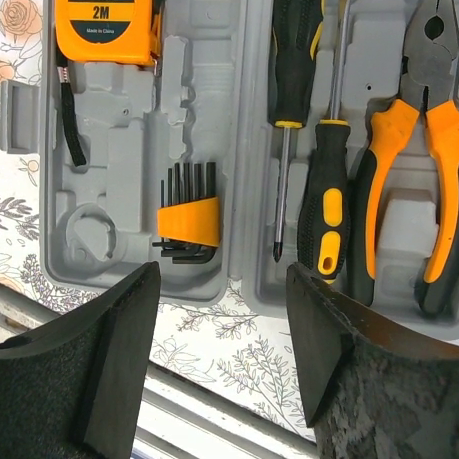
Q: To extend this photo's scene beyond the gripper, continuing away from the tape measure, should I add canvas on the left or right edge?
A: right
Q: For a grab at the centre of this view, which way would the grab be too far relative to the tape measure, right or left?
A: right
